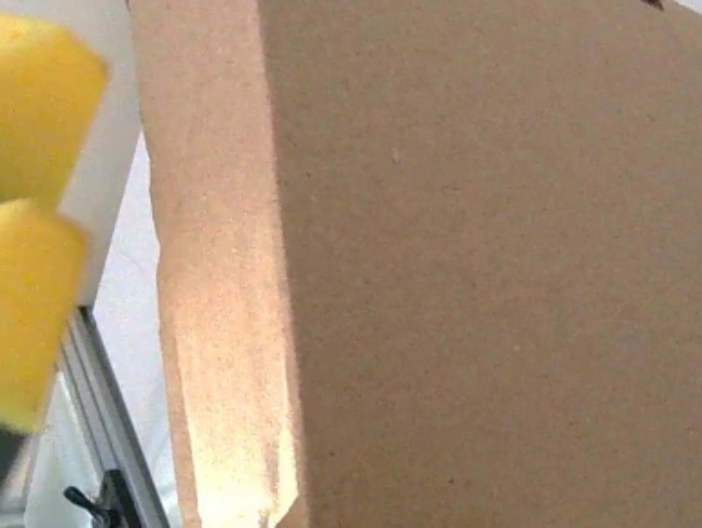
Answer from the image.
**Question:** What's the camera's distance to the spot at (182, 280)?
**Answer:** 11.6 cm

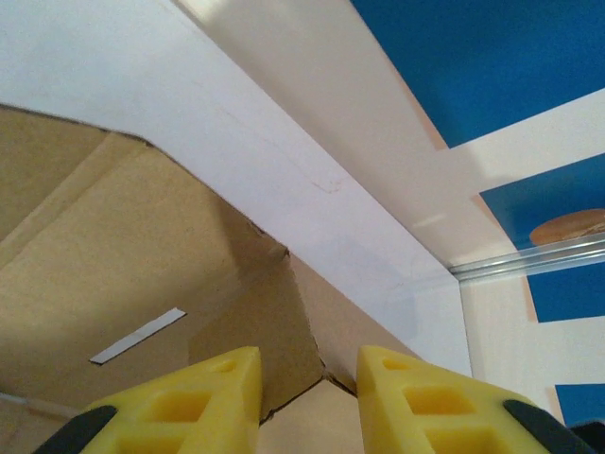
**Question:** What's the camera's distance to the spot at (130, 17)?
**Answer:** 29.6 cm

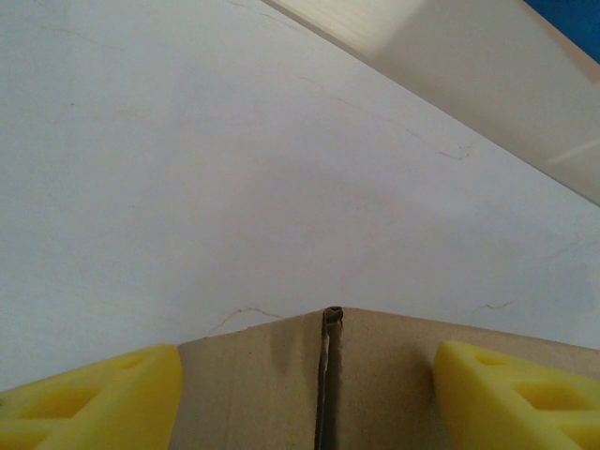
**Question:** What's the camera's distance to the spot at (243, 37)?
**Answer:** 32.4 cm

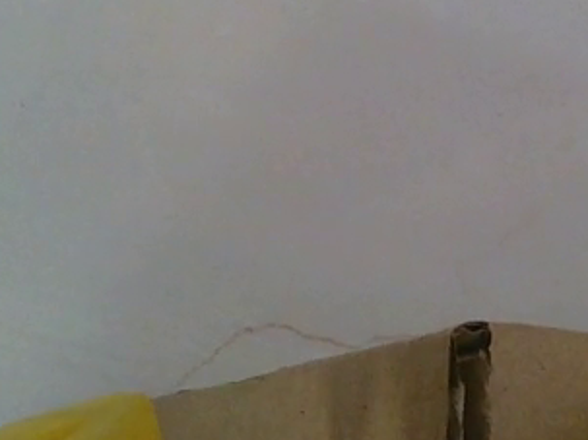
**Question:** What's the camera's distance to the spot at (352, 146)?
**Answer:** 27.3 cm

